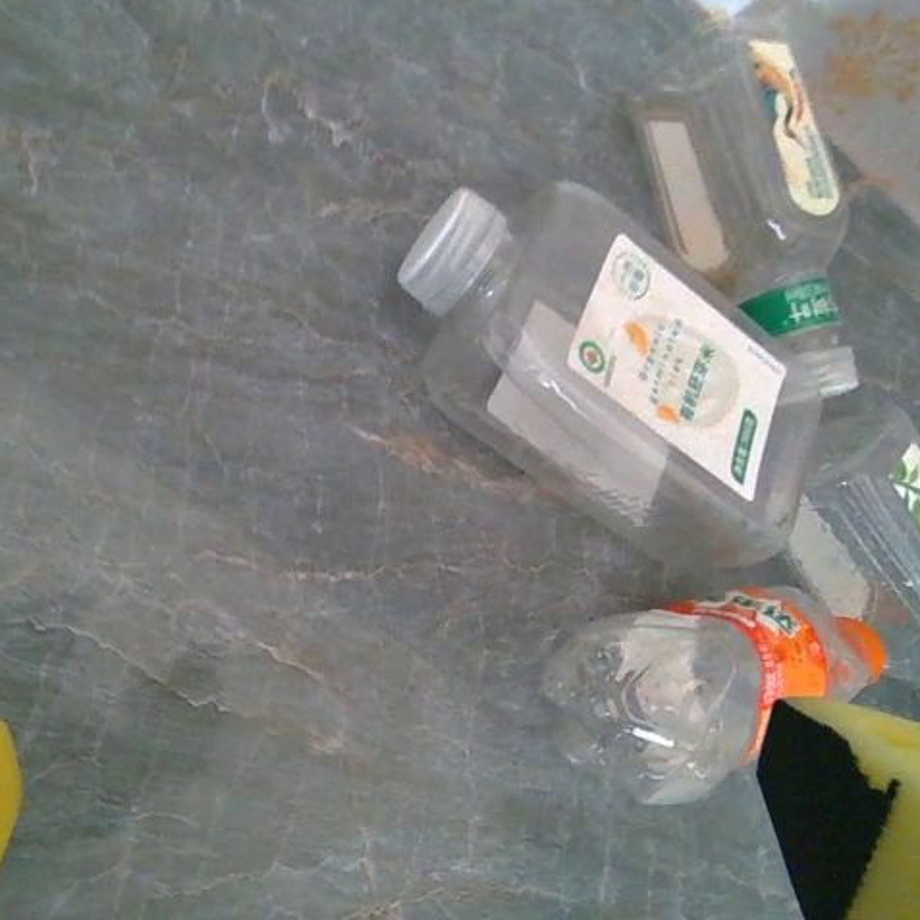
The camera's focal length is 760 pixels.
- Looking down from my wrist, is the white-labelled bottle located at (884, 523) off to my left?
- Nope.
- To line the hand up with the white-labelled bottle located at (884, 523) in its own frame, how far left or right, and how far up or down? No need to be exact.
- 19 centimeters right, 8 centimeters down.
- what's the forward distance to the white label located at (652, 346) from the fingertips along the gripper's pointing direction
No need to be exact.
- 18 centimeters.
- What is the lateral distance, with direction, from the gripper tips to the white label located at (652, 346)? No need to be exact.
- 9 centimeters right.
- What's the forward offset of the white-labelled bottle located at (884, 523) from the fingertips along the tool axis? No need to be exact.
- 18 centimeters.
